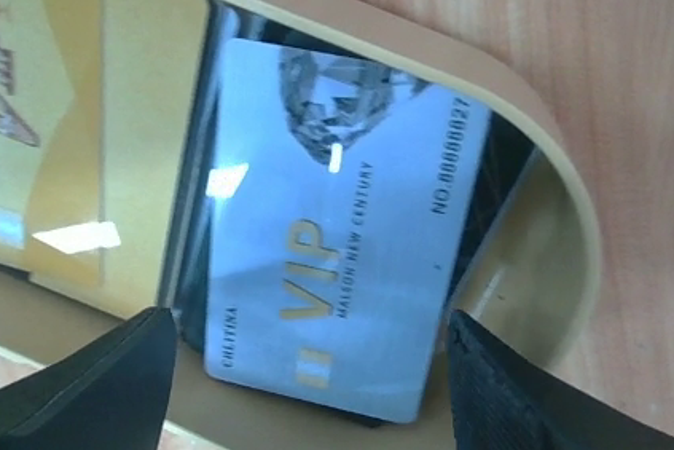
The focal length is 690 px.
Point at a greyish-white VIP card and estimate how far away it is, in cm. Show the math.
Position in the image: (348, 141)
Opposite edges: (211, 200), (454, 259)
Size in the image = sqrt((454 - 211)**2 + (259 - 200)**2) = 250 px
Actual size ~ 5.5 cm
Depth = focal length * actual size / size in the image = 690 * 5.5 / 250 = 15.2 cm
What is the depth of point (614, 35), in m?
0.14
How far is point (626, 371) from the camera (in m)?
0.18
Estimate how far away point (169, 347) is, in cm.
14.6
